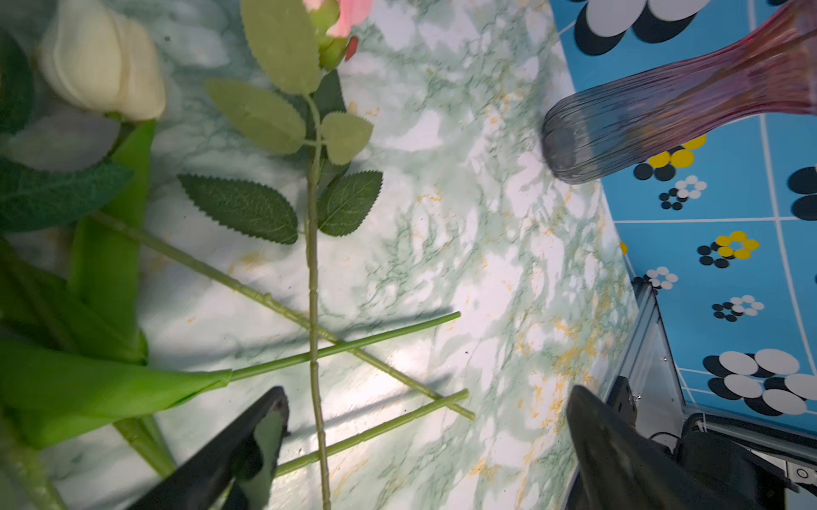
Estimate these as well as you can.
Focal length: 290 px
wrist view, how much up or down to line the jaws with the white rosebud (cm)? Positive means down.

-9.3

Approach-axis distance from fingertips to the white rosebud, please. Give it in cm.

6.0

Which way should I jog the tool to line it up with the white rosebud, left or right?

left

